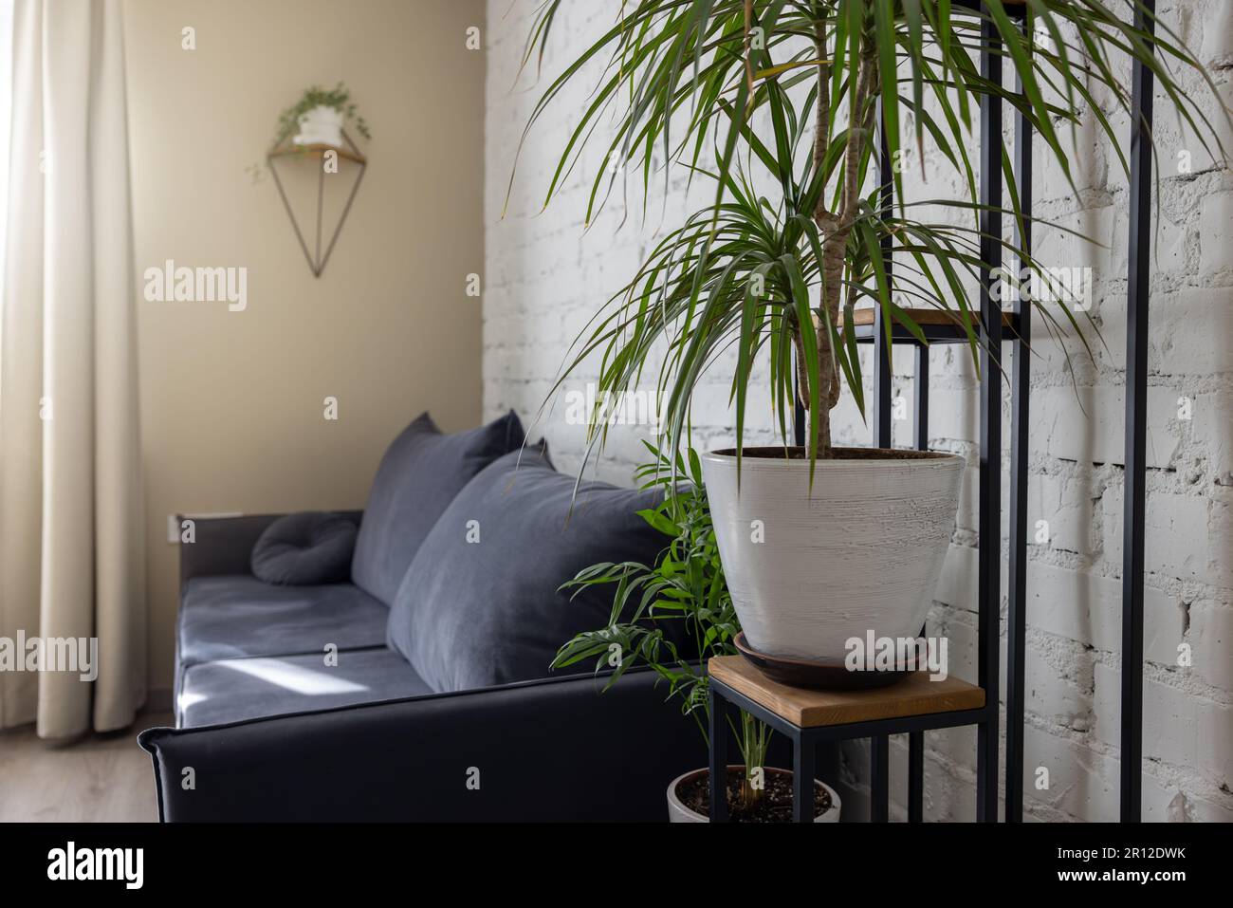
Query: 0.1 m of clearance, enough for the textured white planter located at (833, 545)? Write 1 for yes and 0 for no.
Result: 0
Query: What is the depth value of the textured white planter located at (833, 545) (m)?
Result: 1.76
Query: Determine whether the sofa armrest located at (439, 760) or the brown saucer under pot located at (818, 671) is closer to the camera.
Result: brown saucer under pot
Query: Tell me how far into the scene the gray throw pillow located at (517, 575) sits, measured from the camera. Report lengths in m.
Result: 2.63
